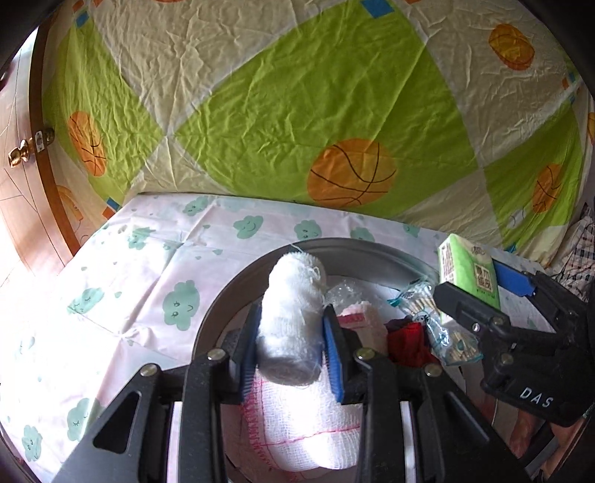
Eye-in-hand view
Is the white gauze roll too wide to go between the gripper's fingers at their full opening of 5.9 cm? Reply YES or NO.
NO
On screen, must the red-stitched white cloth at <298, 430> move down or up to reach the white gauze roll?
up
